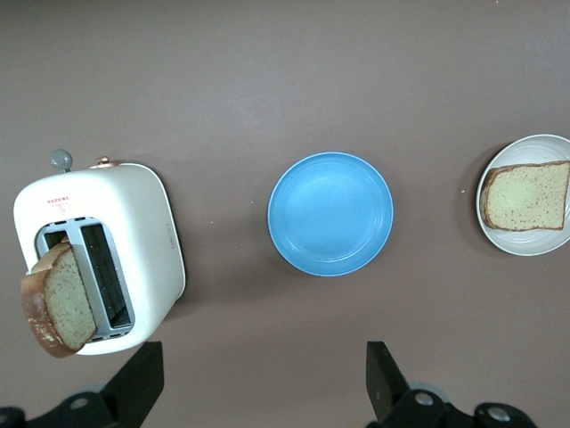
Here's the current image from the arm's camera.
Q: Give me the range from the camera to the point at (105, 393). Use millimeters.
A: Depth: 114 mm.
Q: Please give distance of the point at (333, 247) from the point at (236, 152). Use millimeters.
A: Approximately 219 mm.
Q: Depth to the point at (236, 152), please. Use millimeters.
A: The depth is 539 mm.
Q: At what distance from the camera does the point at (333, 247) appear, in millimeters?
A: It's roughly 569 mm from the lens.
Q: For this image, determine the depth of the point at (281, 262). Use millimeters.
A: About 577 mm from the camera.
